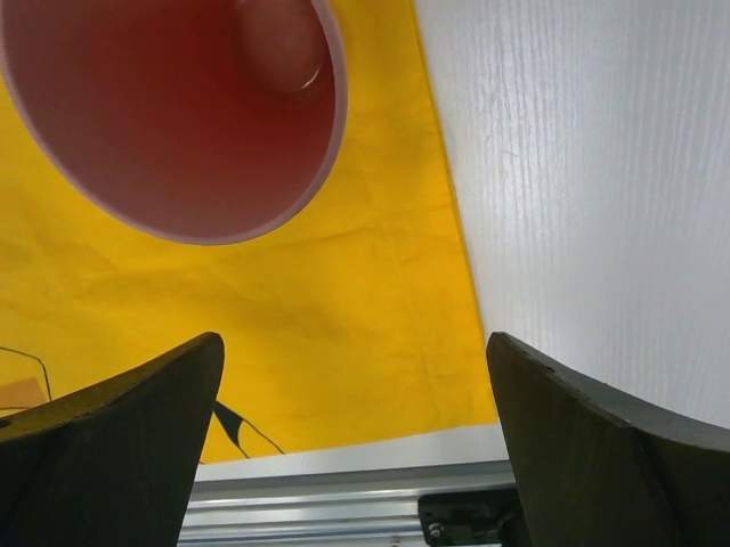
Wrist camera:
**Question:** Compared with the point at (x=332, y=125), is the point at (x=624, y=158) farther from the camera? (Y/N)
**Answer:** Y

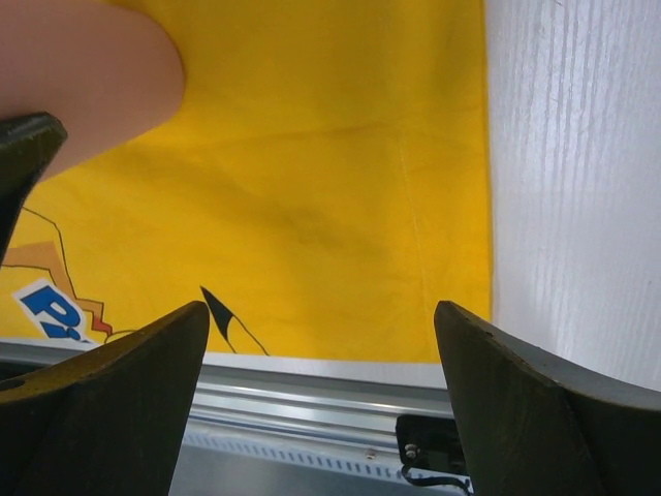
**Question:** Compared with the point at (x=38, y=103), is the point at (x=29, y=352) farther from the camera? (Y/N)
**Answer:** Y

